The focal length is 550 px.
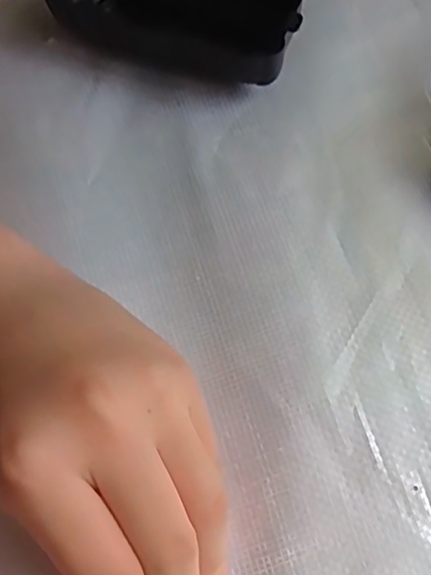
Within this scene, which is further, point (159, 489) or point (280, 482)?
point (280, 482)

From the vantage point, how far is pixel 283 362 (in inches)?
8.33

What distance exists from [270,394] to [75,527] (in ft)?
0.313

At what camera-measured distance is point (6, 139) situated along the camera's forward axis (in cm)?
26.8

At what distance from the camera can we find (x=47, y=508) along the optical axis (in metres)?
0.128

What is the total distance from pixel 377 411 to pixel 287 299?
0.057 meters

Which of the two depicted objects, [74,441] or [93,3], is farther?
[93,3]

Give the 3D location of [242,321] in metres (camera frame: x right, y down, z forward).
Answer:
(0.011, 0.015, 0.222)

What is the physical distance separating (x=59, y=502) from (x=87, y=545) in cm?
1.4

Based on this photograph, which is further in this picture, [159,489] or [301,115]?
[301,115]

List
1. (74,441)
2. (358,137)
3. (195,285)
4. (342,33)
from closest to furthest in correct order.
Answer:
(74,441), (195,285), (358,137), (342,33)

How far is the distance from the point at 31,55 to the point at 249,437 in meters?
0.206

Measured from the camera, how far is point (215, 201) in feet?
0.818

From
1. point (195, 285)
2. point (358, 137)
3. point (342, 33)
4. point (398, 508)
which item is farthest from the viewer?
point (342, 33)

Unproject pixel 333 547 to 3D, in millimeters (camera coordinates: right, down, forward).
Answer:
(41, 91, 179)

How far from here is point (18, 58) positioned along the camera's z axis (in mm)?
287

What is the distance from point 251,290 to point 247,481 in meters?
0.076

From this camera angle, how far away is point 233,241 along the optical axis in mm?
239

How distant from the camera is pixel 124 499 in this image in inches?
5.25

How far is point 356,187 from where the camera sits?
245 millimetres

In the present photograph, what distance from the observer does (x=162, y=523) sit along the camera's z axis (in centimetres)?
13.8

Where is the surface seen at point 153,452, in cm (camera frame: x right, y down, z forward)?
(-1.6, 4.3, 13.9)

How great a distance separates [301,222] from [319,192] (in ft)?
0.057
